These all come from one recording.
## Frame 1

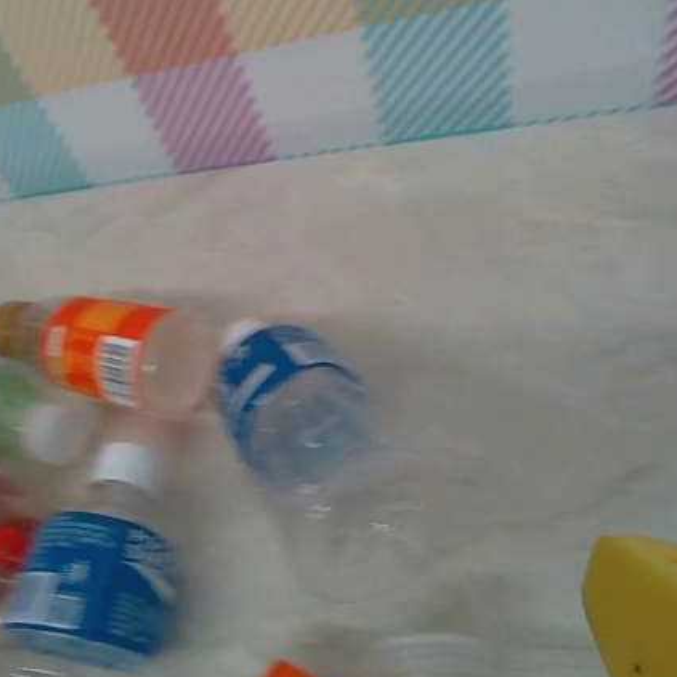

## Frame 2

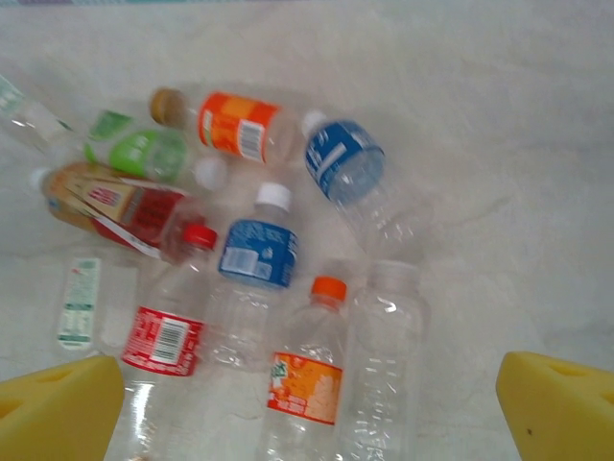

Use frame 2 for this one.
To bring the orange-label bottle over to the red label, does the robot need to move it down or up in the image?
down
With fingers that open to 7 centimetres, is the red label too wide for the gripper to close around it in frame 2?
no
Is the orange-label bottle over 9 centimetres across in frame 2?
no
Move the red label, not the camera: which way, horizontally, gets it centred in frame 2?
right
